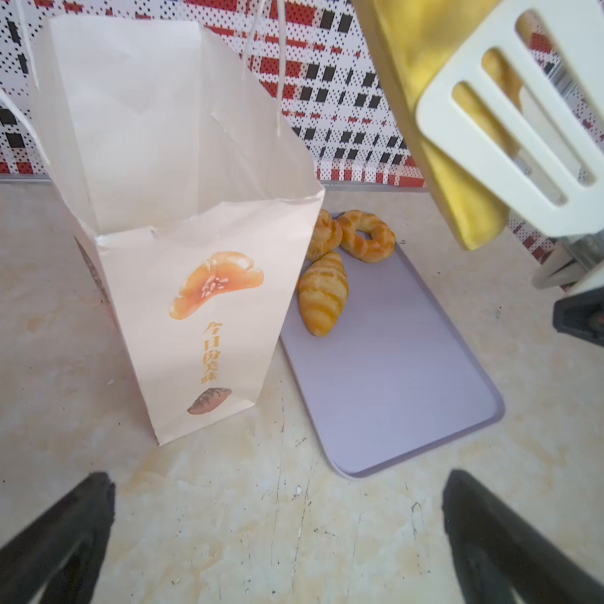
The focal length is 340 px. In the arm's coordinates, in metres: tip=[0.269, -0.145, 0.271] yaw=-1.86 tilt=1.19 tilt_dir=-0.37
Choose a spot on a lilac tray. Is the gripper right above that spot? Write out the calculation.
Lilac tray: at (389, 386)
Spot straight below the gripper: (211, 575)
Offset right in the picture ≈ 0.201 m
Offset up in the picture ≈ 0.179 m
Picture right, in the arm's axes = (cos(yaw), sin(yaw)) = (cos(-1.86), sin(-1.86)) = (-0.285, -0.958)
Picture up, in the arm's axes = (-sin(yaw), cos(yaw)) = (0.958, -0.285)
Move = offset right × picture right + offset up × picture up = 0.201 × (-0.285, -0.958) + 0.179 × (0.958, -0.285) = (0.114, -0.244) m
Goal = tip + move = (0.269, -0.145) + (0.114, -0.244) = (0.383, -0.389) m
Length of the move = √(0.114² + (-0.244)²) = 0.269 m
Lined up (within 0.02 m)? 0.269 ≥ 0.02, so no
